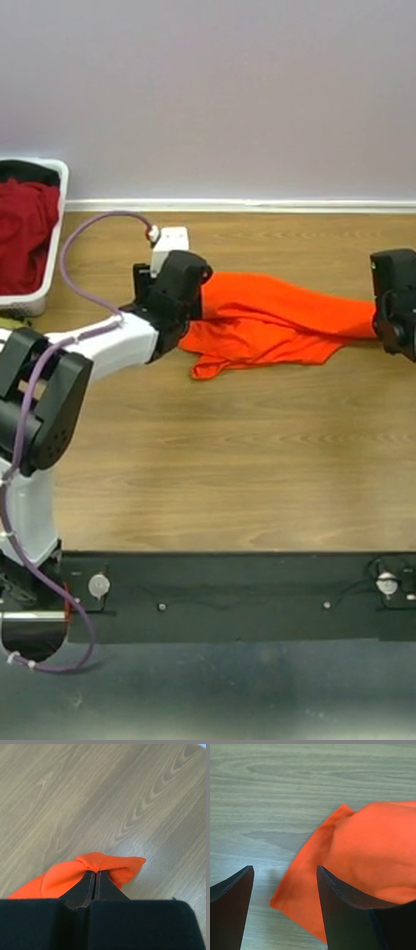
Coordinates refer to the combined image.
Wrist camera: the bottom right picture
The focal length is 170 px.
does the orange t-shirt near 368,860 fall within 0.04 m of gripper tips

no

